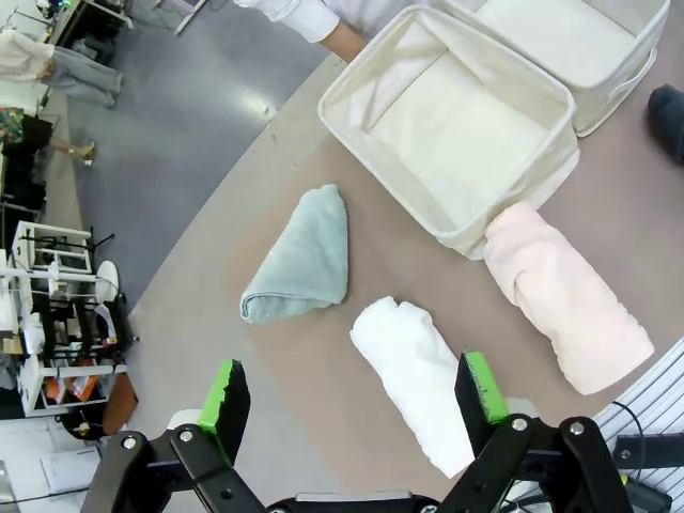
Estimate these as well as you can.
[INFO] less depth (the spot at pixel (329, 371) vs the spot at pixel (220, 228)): spot at pixel (329, 371)
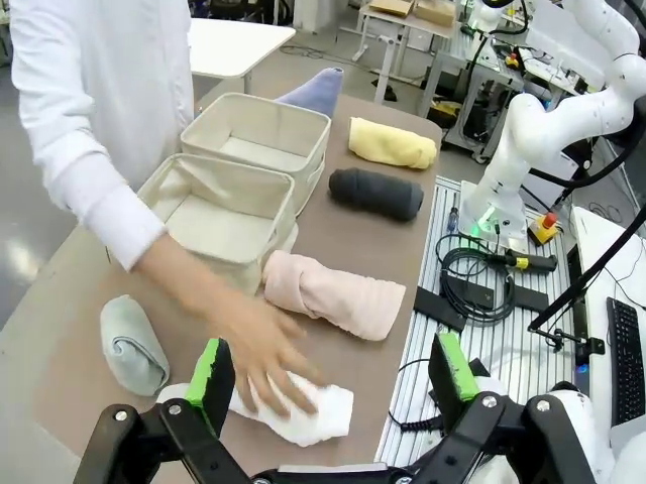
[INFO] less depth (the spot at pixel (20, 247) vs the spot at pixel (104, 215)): spot at pixel (104, 215)
